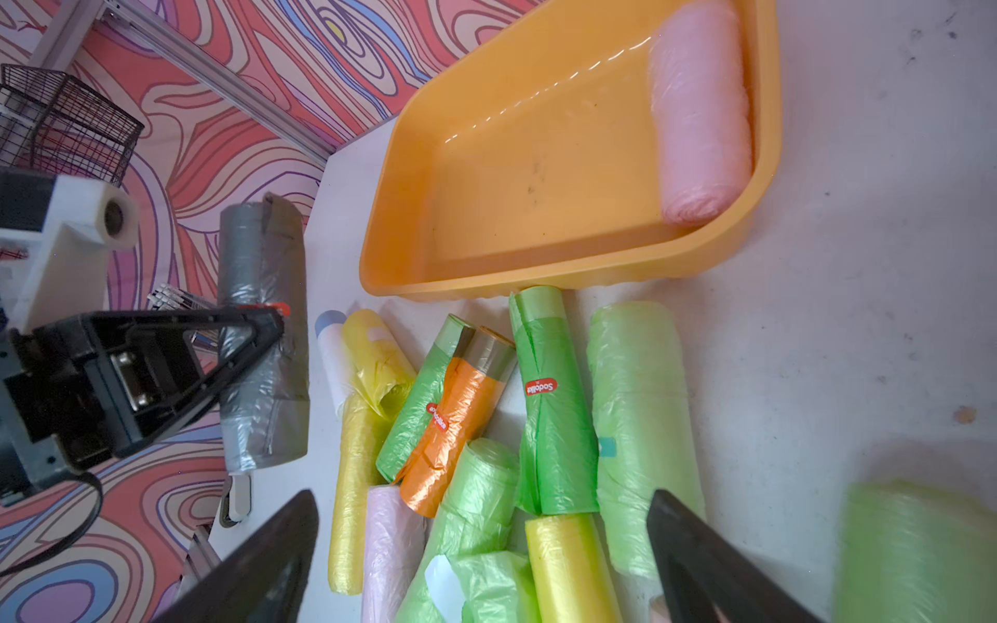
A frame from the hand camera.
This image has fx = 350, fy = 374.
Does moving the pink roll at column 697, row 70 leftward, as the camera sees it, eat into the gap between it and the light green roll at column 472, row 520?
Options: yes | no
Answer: yes
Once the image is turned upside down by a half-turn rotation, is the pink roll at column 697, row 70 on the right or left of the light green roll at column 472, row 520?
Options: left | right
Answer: left
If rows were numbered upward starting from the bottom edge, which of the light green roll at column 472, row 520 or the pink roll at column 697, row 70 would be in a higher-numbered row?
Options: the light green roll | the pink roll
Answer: the pink roll
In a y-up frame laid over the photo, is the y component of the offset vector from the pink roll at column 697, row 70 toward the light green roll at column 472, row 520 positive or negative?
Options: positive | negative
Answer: negative
